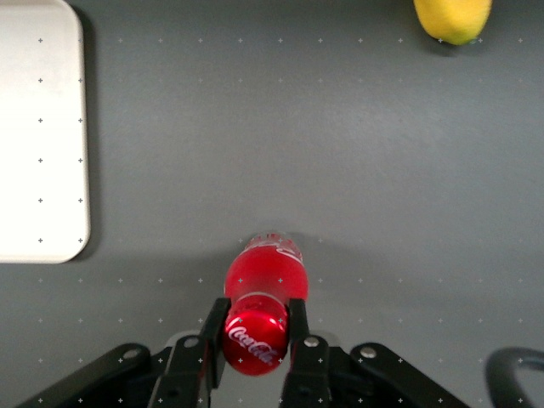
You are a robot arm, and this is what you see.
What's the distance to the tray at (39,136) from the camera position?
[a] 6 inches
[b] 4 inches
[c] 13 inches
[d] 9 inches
c
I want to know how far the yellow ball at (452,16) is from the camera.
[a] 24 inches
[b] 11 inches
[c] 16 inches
b
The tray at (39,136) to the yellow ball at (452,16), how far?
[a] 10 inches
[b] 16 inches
b
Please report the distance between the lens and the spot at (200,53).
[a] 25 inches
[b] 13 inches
b
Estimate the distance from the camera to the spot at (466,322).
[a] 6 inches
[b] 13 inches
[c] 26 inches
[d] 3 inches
b
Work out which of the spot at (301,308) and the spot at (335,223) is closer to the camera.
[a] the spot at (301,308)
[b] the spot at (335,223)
a
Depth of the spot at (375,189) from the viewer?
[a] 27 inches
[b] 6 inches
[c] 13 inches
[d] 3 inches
c
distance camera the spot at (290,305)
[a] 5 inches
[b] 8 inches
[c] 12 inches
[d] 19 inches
a
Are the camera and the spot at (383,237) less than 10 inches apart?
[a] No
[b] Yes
a
